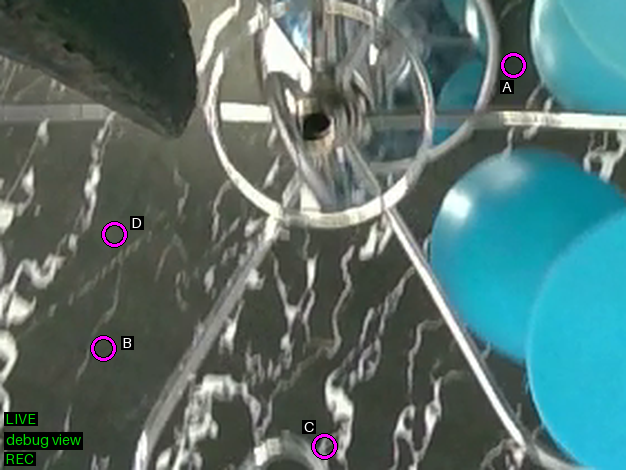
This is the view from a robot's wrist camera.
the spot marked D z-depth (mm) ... 574
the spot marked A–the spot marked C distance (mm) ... 281
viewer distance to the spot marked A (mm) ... 517
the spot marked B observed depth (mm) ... 595
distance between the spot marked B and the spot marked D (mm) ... 78
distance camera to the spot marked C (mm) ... 596
